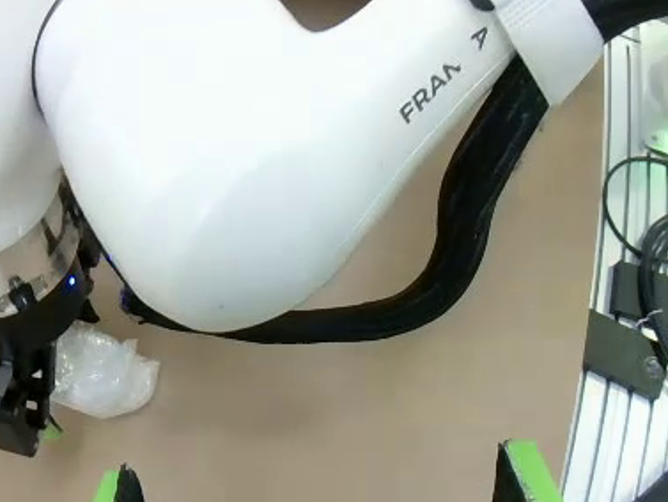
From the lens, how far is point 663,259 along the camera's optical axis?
27.20 inches

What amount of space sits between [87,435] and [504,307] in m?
0.35

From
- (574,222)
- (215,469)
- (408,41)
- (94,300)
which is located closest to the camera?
(408,41)

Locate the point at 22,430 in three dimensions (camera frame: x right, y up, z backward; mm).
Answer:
(-178, -102, -328)

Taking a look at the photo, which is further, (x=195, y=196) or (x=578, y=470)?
(x=578, y=470)

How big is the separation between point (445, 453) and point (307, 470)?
10.7 cm

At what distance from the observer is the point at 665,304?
0.67 meters

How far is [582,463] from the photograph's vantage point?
0.61m

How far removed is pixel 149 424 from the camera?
1.520 feet

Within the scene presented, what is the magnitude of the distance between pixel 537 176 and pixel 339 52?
0.44 m

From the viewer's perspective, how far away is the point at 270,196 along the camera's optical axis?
0.540 ft

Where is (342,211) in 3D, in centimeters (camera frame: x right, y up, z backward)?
(0.3, 1.1, -17.5)

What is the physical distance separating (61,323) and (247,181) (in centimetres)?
19.6

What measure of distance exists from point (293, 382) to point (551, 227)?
262 mm

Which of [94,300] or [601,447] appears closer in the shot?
[94,300]

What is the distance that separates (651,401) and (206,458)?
0.48 meters

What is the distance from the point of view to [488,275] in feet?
1.72

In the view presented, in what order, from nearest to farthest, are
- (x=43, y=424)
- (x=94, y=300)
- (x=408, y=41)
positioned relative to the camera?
1. (x=408, y=41)
2. (x=43, y=424)
3. (x=94, y=300)

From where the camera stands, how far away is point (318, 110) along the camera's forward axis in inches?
6.39

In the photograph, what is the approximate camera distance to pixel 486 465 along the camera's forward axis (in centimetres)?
46.7

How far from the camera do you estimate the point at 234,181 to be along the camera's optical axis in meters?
0.16

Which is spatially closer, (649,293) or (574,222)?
(574,222)

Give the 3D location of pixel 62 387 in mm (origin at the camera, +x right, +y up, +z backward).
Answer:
(-180, -90, -394)
